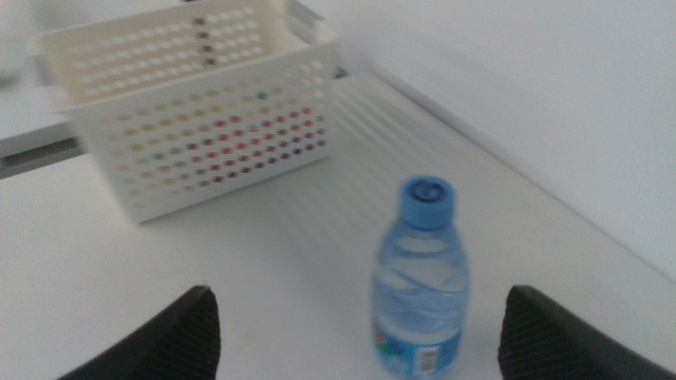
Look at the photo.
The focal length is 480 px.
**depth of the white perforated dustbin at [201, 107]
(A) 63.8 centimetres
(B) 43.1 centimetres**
(B)

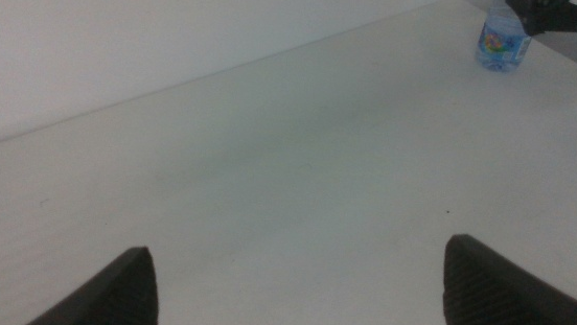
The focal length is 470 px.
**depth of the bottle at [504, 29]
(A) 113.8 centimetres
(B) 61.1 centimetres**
(B)

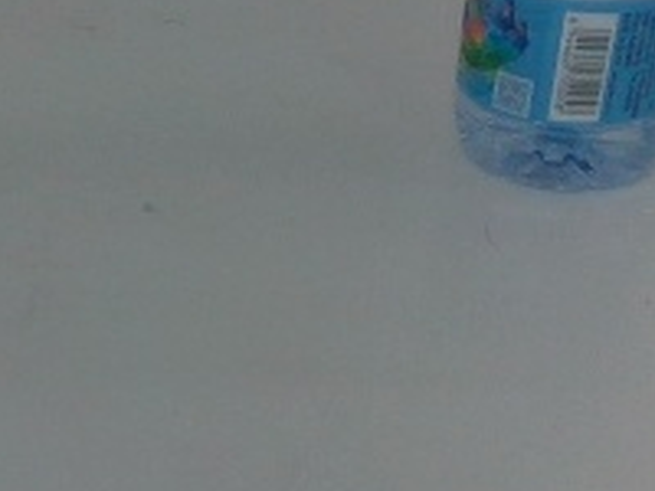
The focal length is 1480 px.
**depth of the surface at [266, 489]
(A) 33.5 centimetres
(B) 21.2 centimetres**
(A)

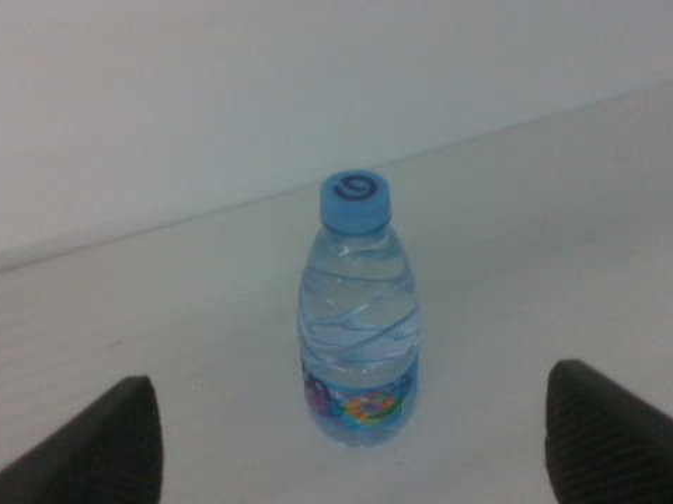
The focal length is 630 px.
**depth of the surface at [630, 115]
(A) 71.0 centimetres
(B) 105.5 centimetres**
(A)

